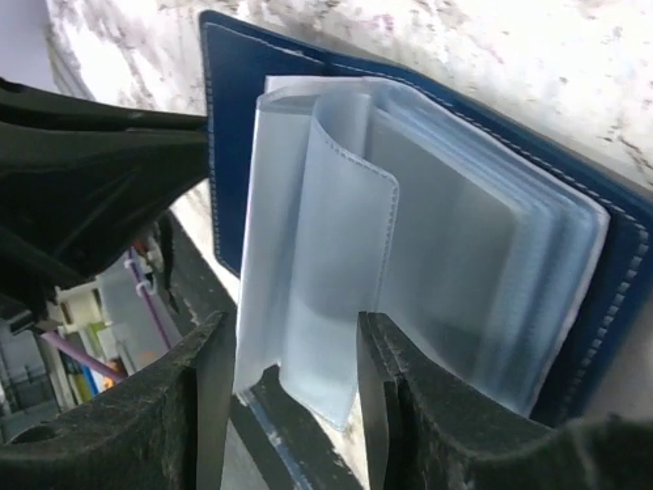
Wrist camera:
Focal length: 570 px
From where this photo was taken, how far away is point (110, 87), in cm? Round it.
=> Along the camera's viewing axis, point (110, 87) is 45 centimeters out.
Say the depth of point (289, 130). (in cm) Round it.
=> From the lens, point (289, 130) is about 14 centimeters away.
Please tell me the depth of point (609, 329) as seen from the camera. (in cm) Round it.
=> In camera coordinates, point (609, 329) has a depth of 11 centimeters.
Would point (314, 63) be more than 26 centimeters from the camera in this shot?
=> nope
how far away is point (293, 108) from the camera in this shot
(in cm) Round it.
=> The distance between the lens and point (293, 108) is 14 centimeters.
Length of the straight line joining point (518, 220) and point (609, 329), in cm? Round it.
=> In the real scene, point (518, 220) and point (609, 329) are separated by 3 centimeters, point to point.
need distance point (513, 56) to point (314, 63)
(in cm) Round it.
=> The vector from point (513, 56) to point (314, 63) has a length of 6 centimeters.
